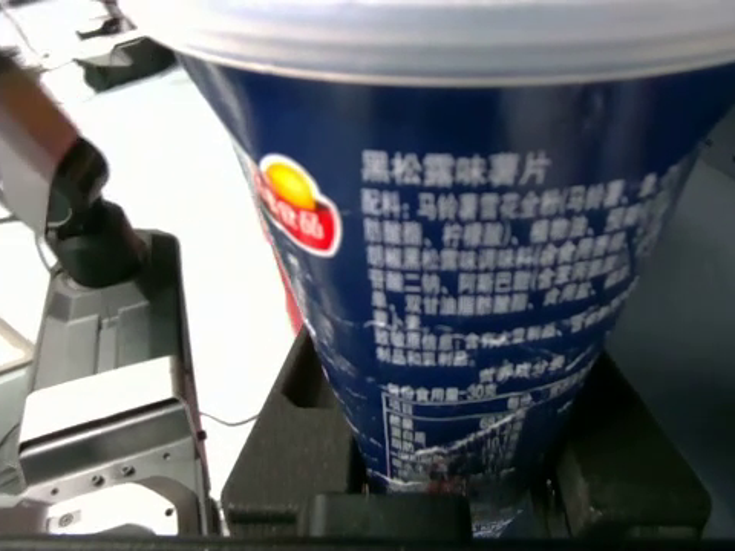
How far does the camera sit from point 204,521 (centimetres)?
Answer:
40.2 centimetres.
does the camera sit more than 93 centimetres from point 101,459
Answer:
No.
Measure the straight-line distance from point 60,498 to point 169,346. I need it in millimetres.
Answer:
150 millimetres.
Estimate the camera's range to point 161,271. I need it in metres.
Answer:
0.578 metres.
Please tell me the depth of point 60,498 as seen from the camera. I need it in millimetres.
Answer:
425 millimetres.
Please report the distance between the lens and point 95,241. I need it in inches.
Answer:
19.8 inches.
